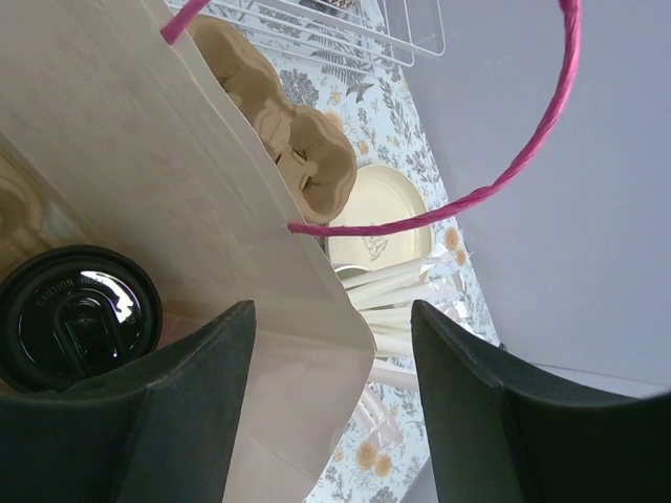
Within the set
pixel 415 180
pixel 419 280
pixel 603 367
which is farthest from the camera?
pixel 603 367

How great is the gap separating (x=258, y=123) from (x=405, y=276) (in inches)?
7.40

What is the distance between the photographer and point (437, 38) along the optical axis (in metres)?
0.566

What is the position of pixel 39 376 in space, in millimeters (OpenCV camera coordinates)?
(-156, 63, 213)

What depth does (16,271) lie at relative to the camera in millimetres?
218

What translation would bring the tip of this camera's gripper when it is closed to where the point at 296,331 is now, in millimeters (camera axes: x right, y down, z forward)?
(-18, 18, 53)

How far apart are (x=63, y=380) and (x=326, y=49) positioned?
0.448 metres

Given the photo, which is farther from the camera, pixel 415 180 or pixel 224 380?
pixel 415 180

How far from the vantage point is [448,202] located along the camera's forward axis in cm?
68.1

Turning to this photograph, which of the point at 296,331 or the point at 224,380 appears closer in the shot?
the point at 224,380

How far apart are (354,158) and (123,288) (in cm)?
27.8

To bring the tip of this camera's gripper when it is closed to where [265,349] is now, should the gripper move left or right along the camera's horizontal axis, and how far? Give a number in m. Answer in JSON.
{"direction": "left", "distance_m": 0.035}

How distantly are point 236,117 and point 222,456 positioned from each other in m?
0.105

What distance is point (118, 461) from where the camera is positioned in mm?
59

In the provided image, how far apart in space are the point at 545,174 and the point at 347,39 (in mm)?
330

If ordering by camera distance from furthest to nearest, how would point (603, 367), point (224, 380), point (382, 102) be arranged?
1. point (603, 367)
2. point (382, 102)
3. point (224, 380)

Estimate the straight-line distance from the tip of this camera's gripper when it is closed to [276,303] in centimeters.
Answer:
5.8

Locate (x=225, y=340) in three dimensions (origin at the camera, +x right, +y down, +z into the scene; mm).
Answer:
(-29, 22, 110)

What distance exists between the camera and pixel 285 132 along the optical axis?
387 millimetres

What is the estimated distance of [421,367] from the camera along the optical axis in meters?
0.127

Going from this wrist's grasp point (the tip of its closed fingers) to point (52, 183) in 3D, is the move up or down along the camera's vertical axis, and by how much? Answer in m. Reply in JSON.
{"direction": "up", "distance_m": 0.069}

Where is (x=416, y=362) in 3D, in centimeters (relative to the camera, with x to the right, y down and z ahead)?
(2.7, 3.5, 13.7)

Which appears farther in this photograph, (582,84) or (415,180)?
(415,180)

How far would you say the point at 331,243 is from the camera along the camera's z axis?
0.501m

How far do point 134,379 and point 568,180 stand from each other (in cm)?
61.6

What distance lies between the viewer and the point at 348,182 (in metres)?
0.437

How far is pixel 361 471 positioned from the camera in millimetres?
539
